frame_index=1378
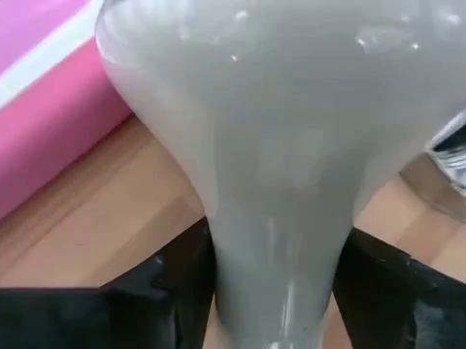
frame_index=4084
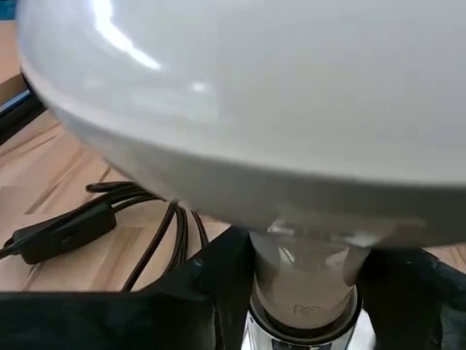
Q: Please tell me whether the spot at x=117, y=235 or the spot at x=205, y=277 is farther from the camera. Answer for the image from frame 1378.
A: the spot at x=117, y=235
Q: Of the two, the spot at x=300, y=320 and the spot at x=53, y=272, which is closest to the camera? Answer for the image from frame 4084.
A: the spot at x=300, y=320
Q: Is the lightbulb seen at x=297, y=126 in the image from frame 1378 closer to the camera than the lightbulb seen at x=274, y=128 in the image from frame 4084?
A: no
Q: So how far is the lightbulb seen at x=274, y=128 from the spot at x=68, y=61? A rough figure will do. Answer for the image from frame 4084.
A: approx. 4 centimetres
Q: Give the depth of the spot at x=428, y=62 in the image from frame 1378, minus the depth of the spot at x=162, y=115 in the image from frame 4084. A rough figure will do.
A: 4 centimetres
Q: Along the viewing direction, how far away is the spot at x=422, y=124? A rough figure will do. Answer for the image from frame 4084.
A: approx. 4 centimetres
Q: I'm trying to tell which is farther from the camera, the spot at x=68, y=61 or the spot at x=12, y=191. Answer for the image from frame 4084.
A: the spot at x=12, y=191
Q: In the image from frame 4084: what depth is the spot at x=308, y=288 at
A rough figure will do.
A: approx. 8 centimetres
